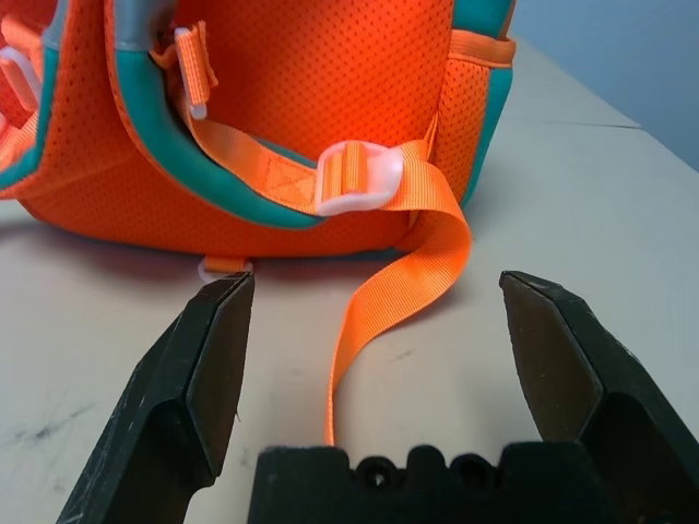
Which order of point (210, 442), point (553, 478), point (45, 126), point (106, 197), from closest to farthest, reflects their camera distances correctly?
point (553, 478) → point (210, 442) → point (45, 126) → point (106, 197)

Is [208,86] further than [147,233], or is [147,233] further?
[147,233]

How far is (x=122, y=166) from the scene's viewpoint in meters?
0.179

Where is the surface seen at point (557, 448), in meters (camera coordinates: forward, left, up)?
(0.062, -0.031, -0.027)

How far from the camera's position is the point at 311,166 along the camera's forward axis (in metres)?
0.194

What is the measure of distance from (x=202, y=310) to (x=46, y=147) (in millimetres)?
95

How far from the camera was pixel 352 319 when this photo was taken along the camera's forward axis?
0.198 m

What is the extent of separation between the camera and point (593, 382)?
78mm

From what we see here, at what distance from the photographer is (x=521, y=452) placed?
6.2cm

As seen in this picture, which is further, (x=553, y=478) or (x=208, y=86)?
(x=208, y=86)

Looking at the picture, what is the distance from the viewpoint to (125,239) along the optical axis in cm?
22.1

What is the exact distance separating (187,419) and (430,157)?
0.174 meters

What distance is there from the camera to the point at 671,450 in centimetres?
6.5

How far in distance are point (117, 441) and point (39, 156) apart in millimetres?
122

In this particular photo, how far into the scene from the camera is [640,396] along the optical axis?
0.073m

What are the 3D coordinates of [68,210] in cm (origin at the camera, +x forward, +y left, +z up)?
(20.5, 13.3, 2.5)

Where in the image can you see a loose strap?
[392, 295]

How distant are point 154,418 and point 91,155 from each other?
117 millimetres
